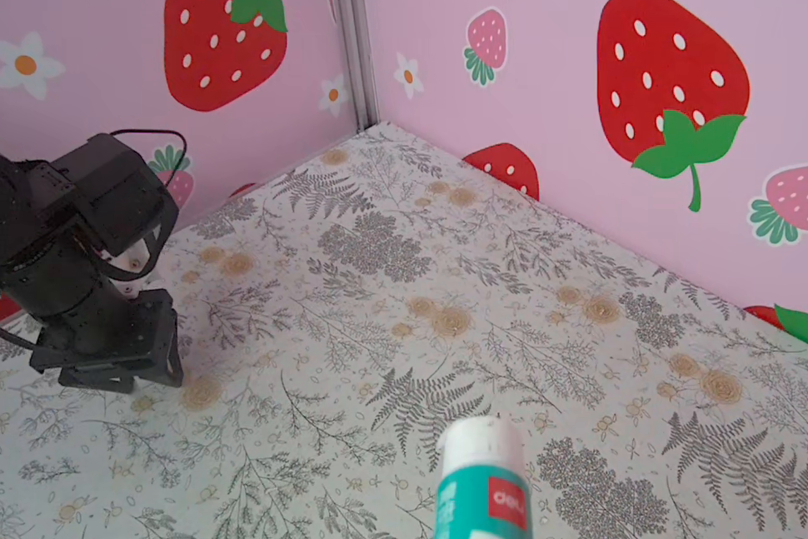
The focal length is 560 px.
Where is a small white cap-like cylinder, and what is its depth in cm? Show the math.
Pixel: (480, 440)
Opposite edges: (439, 449), (522, 444)
Size in pixels = √((522 - 439)² + (449 - 444)²) = 83 px
Physical size ≈ 1.7 cm
Depth = focal length × physical size / size in pixels = 560 × 1.7 / 83 = 11.5 cm
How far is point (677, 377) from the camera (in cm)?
56.5
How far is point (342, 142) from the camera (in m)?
0.86
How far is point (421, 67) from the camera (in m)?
0.79
